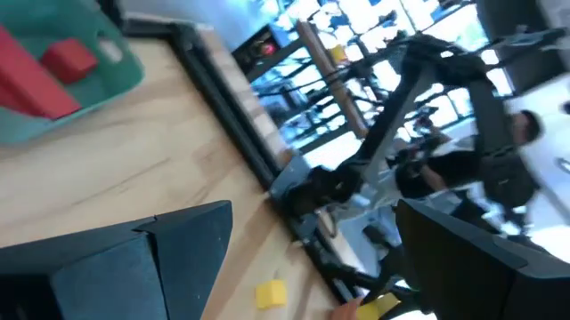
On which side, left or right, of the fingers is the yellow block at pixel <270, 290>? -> left
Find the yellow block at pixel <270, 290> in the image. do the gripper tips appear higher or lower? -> higher
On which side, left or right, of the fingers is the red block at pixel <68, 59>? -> left
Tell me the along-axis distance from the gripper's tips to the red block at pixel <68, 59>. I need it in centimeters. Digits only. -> 19.8
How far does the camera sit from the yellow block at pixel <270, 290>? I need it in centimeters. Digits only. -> 38.2
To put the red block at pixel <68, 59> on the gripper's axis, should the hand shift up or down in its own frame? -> up
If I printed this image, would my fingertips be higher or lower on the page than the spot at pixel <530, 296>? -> higher
